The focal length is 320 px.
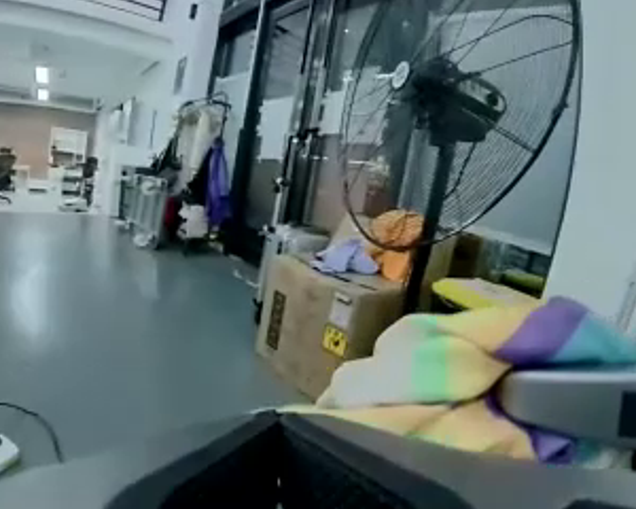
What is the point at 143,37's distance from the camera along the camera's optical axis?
359.3 cm

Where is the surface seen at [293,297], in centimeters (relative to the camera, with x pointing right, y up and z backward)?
(-9.4, -17.1, -124.3)

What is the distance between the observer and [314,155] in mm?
2408

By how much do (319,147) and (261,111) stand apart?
90.7 cm

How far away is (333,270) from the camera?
4.186 ft

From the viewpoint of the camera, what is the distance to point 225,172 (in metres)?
2.797

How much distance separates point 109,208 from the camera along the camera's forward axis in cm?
404.2

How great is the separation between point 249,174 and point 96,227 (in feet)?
6.511

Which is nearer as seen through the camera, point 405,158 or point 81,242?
point 405,158

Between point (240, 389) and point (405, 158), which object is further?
point (405, 158)

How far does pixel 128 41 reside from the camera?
3.485m

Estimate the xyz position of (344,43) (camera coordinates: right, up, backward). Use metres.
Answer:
(0.238, 1.599, -2.197)

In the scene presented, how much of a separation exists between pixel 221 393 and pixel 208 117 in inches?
98.06

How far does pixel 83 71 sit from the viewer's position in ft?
14.142

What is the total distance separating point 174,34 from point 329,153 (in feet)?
11.088

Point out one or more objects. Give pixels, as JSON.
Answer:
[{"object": "cloth", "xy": [467, 355]}]

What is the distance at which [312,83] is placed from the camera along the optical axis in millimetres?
2360

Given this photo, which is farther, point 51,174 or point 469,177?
point 51,174
